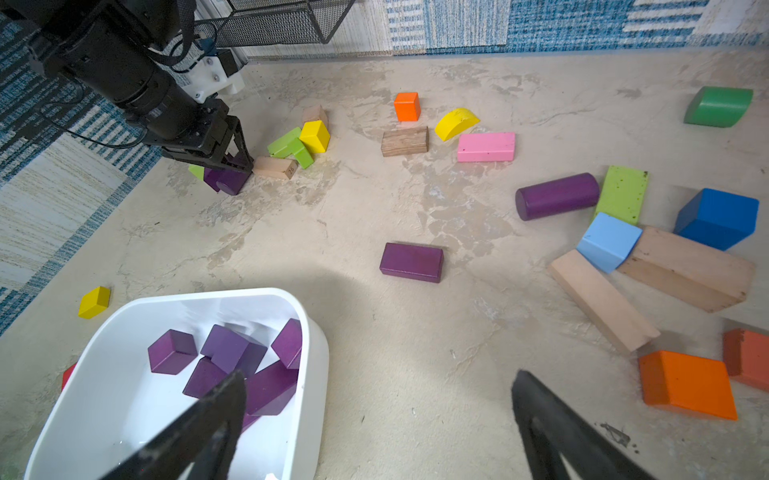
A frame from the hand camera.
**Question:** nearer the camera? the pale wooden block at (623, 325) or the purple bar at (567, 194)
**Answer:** The pale wooden block.

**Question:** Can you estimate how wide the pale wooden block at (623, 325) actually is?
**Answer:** 2.8 cm.

